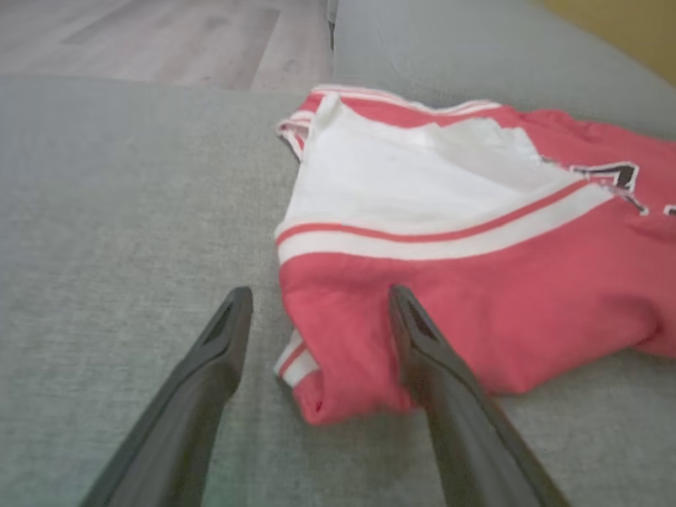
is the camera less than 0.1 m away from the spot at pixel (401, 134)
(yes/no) no
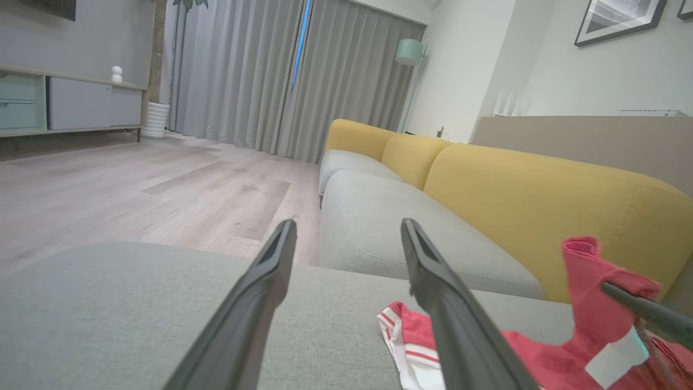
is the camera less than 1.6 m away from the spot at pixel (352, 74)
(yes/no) no
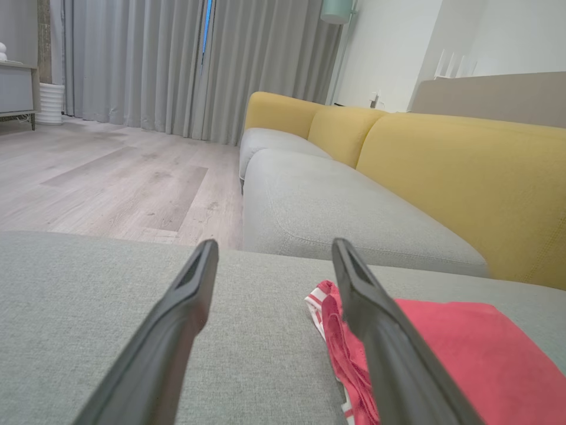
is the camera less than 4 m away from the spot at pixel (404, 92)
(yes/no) yes
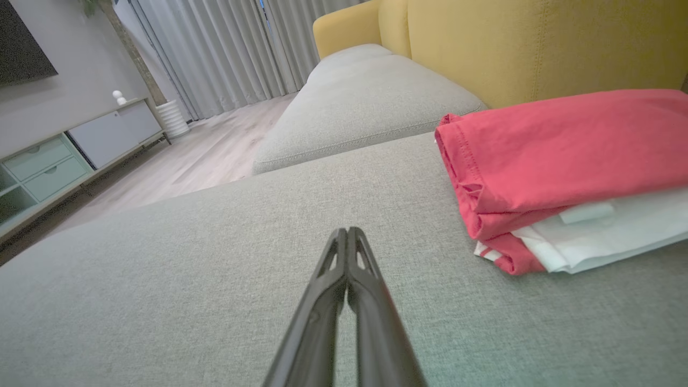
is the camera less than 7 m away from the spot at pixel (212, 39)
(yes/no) yes
